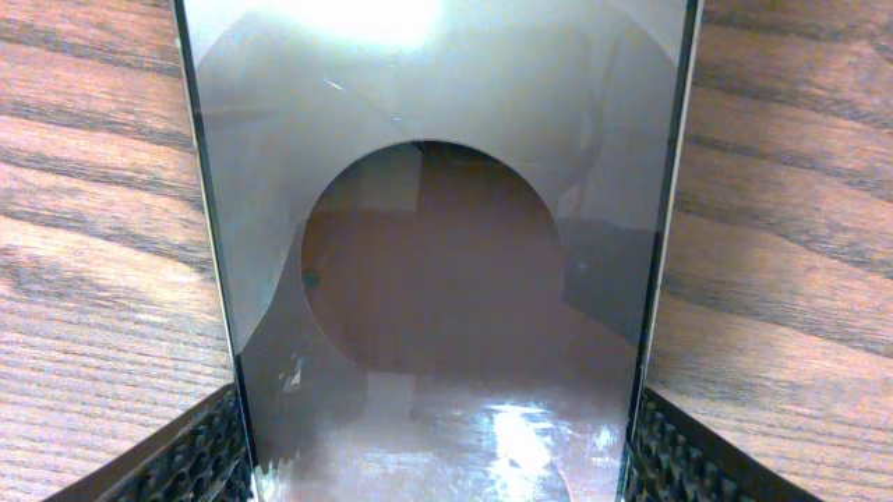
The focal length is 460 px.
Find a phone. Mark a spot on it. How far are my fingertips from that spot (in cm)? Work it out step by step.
Where the fingertips would meet: pixel (445, 412), depth ≈ 9.5 cm
Phone: pixel (438, 134), depth ≈ 7.6 cm
Forward = object depth - fingertip depth = 7.6 - 9.5 = -1.9 cm
Right of the fingertips ≈ -0.1 cm
Down from the fingertips ≈ -5.3 cm
Straight-line distance = sqrt(forward^2 + right^2 + down^2) = sqrt((-1.9)^2 + (-0.1)^2 + (-5.3)^2) = 5.6 cm
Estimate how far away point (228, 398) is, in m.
0.086
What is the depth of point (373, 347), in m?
0.088
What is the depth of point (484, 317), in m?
0.086
